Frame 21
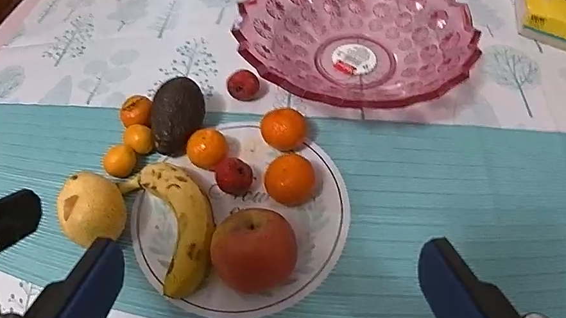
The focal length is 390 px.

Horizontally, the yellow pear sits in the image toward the left.
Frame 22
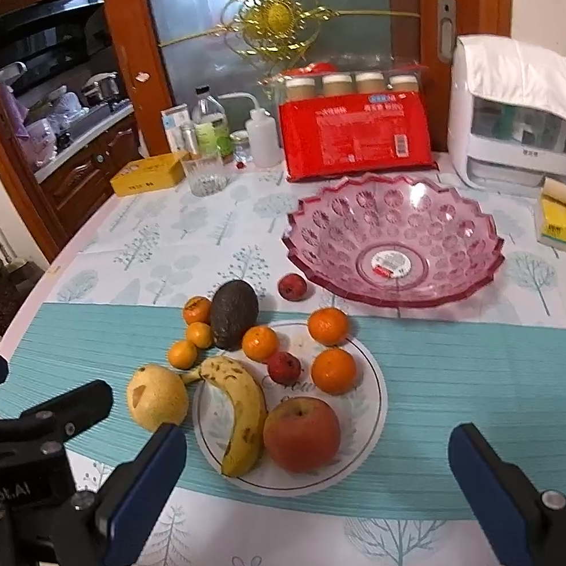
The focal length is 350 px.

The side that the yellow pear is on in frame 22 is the left.
